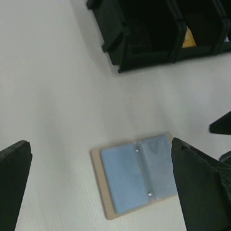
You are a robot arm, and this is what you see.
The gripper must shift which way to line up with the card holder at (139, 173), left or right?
right
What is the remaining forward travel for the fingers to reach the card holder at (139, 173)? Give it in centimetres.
9.6
